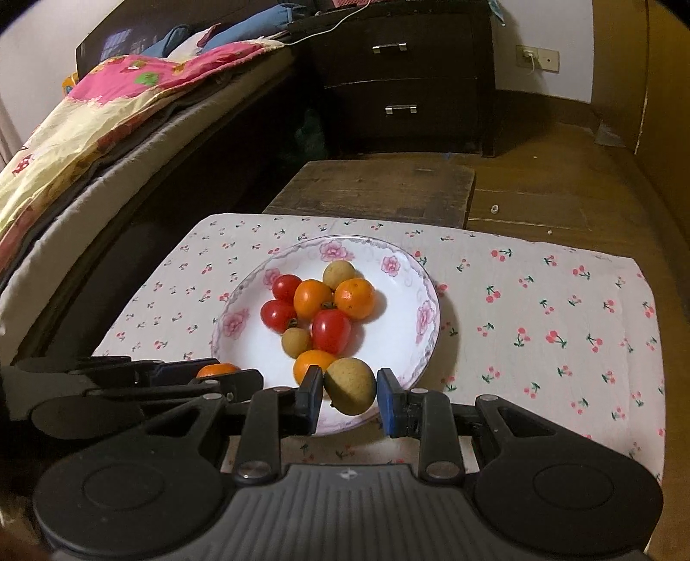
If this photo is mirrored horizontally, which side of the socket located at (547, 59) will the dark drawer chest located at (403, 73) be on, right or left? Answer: right
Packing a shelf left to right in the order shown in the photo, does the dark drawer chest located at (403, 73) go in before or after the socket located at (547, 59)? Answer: before
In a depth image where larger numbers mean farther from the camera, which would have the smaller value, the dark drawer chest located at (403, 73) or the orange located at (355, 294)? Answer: the orange
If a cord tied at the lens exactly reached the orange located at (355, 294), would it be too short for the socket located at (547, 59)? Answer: yes
